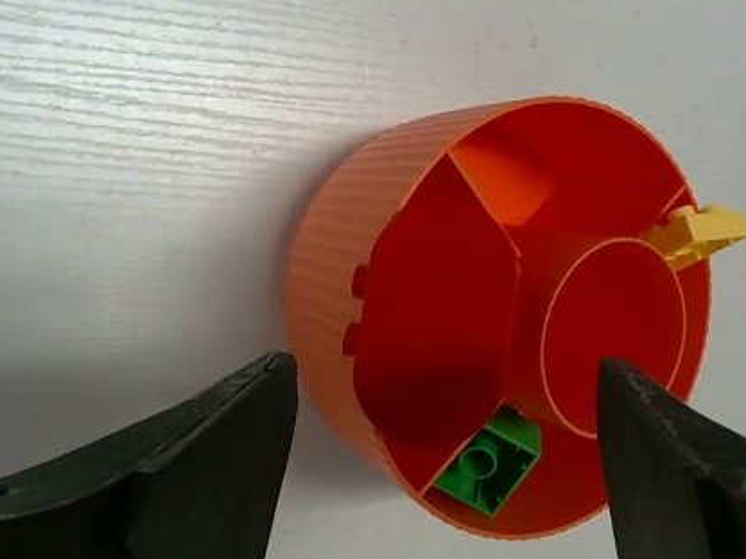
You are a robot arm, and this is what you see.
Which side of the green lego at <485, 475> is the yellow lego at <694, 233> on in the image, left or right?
right
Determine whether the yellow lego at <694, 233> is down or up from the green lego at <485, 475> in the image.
up
